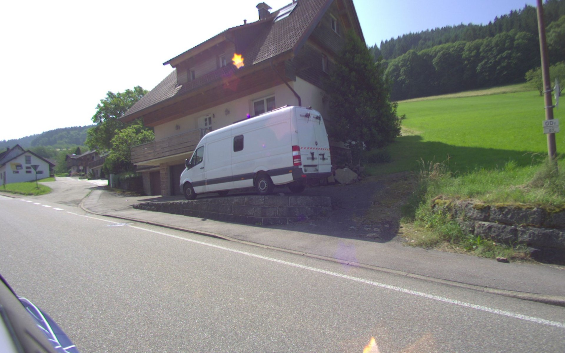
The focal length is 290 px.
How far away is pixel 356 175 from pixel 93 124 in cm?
3684

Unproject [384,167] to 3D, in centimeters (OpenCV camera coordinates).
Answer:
(497, -37, 1371)

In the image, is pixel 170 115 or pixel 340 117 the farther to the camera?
pixel 170 115

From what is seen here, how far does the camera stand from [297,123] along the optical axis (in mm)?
8674

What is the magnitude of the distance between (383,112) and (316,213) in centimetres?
774

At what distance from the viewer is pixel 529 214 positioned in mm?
4863

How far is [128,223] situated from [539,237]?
11.7 m

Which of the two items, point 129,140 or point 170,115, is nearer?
point 170,115

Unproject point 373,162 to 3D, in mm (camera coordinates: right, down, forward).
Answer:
(4917, -663, 15096)

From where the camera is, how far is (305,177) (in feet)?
28.1

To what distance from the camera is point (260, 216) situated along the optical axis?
886cm

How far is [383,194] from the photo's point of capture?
31.8 feet

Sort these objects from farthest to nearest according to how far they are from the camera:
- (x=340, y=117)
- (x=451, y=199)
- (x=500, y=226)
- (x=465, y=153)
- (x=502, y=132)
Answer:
1. (x=502, y=132)
2. (x=340, y=117)
3. (x=465, y=153)
4. (x=451, y=199)
5. (x=500, y=226)

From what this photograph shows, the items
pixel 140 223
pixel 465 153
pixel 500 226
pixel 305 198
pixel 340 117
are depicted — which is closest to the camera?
pixel 500 226

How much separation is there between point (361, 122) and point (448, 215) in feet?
28.5

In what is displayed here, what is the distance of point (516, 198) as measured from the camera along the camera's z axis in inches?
203

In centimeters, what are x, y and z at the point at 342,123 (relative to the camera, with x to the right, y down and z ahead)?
(309, -245, 1422)

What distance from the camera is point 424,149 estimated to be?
56.9ft

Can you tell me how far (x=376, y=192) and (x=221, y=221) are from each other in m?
5.37

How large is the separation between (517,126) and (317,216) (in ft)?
57.8

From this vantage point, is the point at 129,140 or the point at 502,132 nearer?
the point at 502,132

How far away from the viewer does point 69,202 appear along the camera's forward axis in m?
22.2

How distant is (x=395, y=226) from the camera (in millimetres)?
7074
